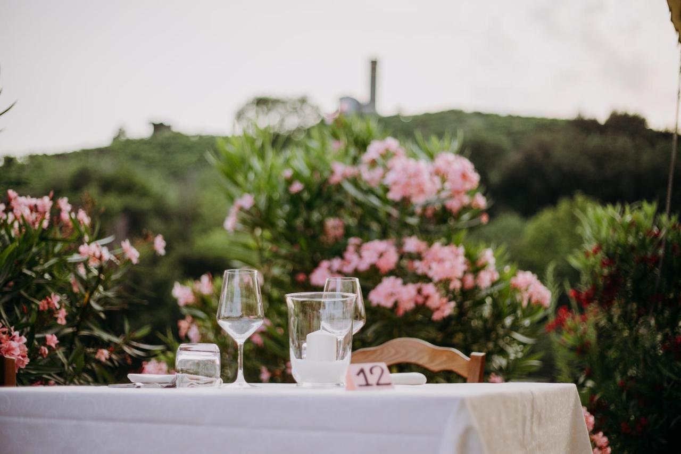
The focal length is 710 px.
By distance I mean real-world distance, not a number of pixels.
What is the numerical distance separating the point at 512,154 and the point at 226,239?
4.05m

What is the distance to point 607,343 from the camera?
3510 millimetres

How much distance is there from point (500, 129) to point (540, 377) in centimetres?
376

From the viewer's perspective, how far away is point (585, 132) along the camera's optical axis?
8516 mm

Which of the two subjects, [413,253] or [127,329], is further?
[413,253]

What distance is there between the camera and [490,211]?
910cm

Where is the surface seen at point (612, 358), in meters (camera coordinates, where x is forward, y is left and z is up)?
(3.43, -1.32, -0.64)

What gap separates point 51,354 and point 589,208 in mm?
2811

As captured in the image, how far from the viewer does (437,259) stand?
3475 mm

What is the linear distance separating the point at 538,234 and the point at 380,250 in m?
5.26

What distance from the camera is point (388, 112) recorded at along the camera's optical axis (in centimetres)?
977

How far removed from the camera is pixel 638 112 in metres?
7.41

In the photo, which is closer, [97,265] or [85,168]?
[97,265]

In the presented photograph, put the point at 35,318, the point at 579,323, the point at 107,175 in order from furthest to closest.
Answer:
the point at 107,175 → the point at 579,323 → the point at 35,318

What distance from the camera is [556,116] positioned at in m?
9.20

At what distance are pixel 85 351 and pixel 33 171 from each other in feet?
16.2

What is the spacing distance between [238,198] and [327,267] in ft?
2.30

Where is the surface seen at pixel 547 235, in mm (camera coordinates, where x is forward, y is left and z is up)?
(8320, -2432, -100)

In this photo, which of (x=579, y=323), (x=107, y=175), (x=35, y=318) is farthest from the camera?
(x=107, y=175)

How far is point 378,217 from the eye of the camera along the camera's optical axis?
3.85 meters

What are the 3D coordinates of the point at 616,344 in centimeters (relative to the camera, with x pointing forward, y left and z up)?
(344, -135, -57)

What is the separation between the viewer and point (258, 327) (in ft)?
4.46

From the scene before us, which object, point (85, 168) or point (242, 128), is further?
point (85, 168)
